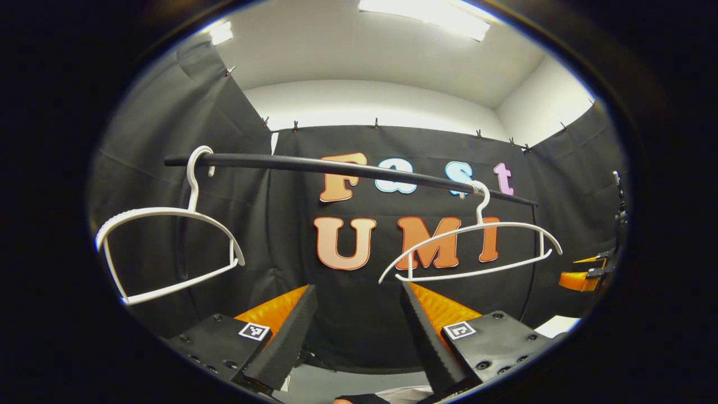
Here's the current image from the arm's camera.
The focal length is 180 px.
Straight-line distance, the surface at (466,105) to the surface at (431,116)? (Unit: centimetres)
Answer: 84.3 cm
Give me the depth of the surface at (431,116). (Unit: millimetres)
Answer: 1863 mm
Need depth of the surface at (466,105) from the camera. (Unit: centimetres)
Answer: 194.3 cm
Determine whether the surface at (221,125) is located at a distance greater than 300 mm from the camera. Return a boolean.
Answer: true
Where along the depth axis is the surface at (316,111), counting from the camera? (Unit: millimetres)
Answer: 1752 mm
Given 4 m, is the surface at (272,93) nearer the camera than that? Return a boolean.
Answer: true
